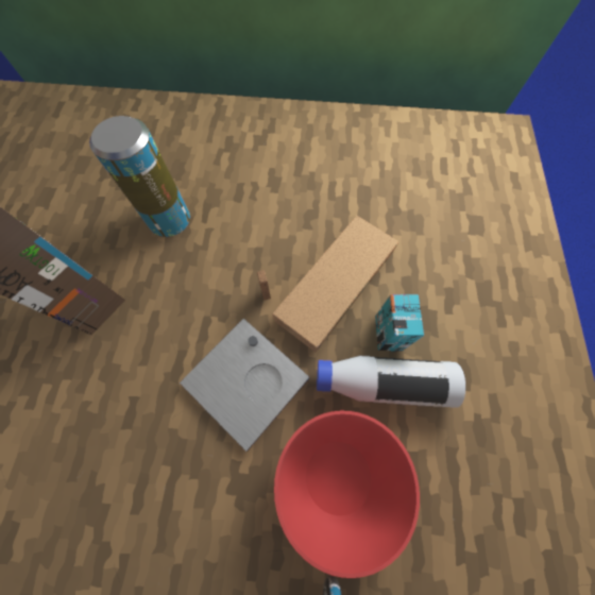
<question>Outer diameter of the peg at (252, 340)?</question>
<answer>1.0 cm.</answer>
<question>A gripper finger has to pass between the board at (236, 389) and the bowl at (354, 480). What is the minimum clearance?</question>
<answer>3.6 cm.</answer>
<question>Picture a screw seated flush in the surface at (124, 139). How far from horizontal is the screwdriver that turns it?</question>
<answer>90 deg.</answer>
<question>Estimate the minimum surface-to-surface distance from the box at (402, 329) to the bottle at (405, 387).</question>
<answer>1.2 cm.</answer>
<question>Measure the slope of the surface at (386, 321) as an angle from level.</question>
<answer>90 deg.</answer>
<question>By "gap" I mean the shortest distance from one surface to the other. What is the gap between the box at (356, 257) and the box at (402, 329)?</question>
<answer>2.8 cm.</answer>
